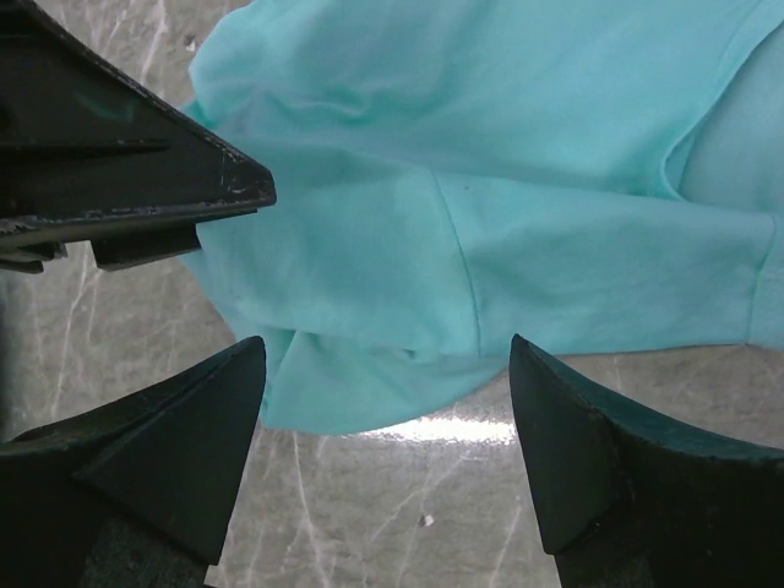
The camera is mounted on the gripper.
**State whether the teal-green cloth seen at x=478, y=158 appears left or right of the gripper. Tell me briefly.**
Should be right.

**What is the projected distance from the fingertips to the teal-green cloth along the approach direction? Tell me briefly.**
6 inches in the pointing direction.

